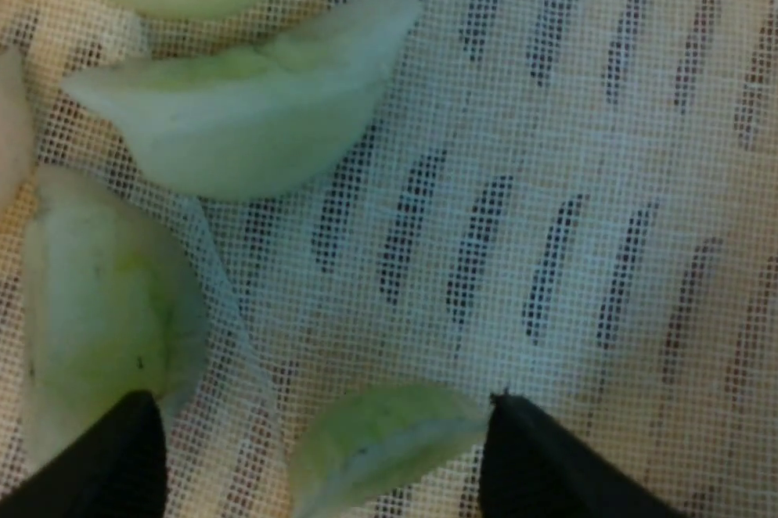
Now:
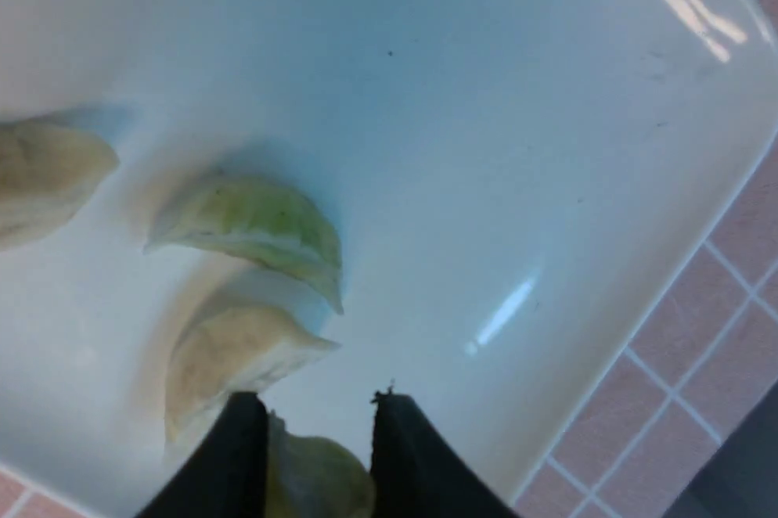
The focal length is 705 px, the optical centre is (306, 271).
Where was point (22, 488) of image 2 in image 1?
out of view
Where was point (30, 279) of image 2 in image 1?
out of view
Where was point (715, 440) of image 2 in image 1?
out of view
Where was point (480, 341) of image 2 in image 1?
out of view
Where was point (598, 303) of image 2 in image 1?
out of view
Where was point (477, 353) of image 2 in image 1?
out of view
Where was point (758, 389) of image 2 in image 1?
out of view
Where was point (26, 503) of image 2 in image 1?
out of view
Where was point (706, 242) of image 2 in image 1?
out of view
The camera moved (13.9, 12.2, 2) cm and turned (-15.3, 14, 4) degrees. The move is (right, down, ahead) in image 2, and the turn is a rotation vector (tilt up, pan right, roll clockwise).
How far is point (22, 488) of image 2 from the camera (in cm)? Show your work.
Match in image 1: out of view, so can't triangulate
Depth by eye: about 19.7 cm
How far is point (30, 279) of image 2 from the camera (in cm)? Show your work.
Match in image 1: out of view, so can't triangulate
Depth by eye: about 18.3 cm
